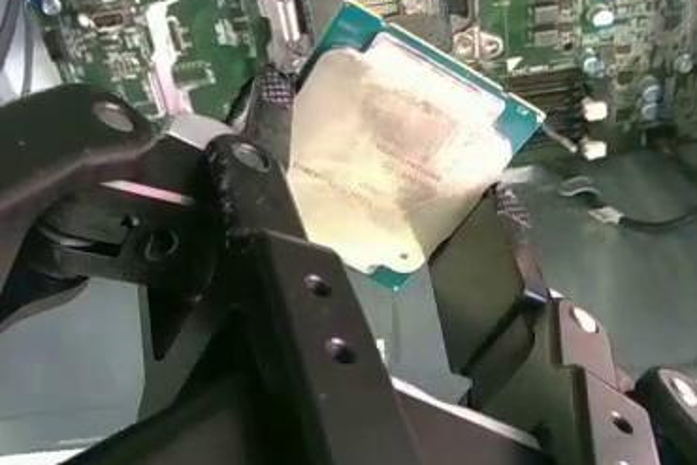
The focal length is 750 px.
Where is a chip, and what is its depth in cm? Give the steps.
Location: (400, 157)
Edge pixels: (294, 94), (473, 205)
Apparent size = sqrt((473 - 294)**2 + (205 - 94)**2) = 211 px
Real size ~ 4.2 cm
Depth = focal length * real size / apparent size = 750 * 4.2 / 211 = 14.9 cm
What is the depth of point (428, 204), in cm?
15.0
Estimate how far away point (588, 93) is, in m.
0.315
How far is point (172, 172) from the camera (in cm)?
11.0
